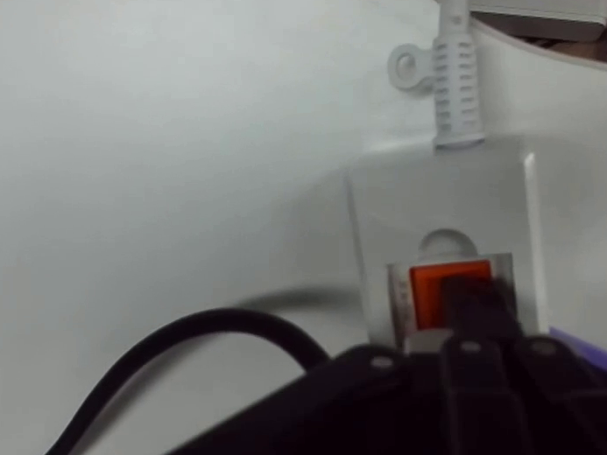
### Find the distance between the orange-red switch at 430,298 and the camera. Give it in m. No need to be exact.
It's roughly 0.17 meters from the lens.

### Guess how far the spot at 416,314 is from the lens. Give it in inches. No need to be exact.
That's 7 inches.

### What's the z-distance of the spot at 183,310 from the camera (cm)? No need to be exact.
The depth is 23 centimeters.

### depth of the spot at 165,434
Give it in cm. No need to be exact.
About 25 centimeters.

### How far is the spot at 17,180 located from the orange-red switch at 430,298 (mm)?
About 153 millimeters apart.

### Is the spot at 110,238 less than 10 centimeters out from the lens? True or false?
False.

